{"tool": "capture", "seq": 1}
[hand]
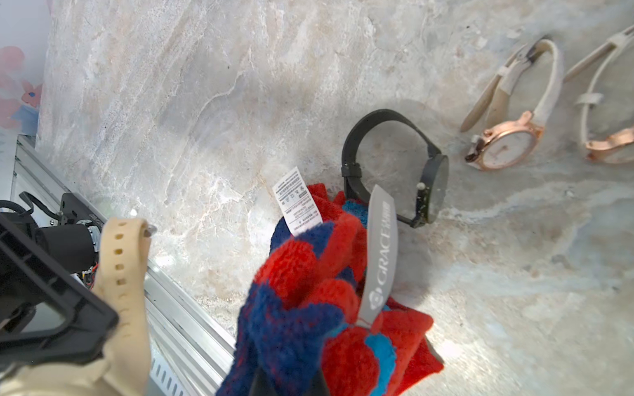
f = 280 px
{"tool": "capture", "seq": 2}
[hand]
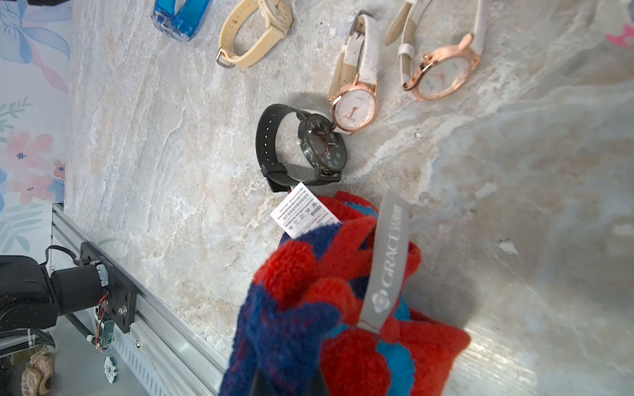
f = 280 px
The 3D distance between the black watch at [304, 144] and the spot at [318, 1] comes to 116 millimeters.
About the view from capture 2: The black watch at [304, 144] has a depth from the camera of 173 millimeters.
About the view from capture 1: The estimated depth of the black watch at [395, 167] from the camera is 206 millimeters.
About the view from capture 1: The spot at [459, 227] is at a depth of 191 millimeters.
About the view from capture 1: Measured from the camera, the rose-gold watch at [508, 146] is 165 millimeters away.
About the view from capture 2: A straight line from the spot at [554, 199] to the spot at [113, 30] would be 549 millimeters long.
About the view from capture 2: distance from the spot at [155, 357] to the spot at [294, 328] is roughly 378 millimeters
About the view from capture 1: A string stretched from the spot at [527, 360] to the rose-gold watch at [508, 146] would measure 122 millimeters.
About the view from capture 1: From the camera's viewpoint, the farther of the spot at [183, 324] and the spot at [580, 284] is the spot at [183, 324].
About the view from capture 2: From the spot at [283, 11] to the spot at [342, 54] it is 66 millimeters.
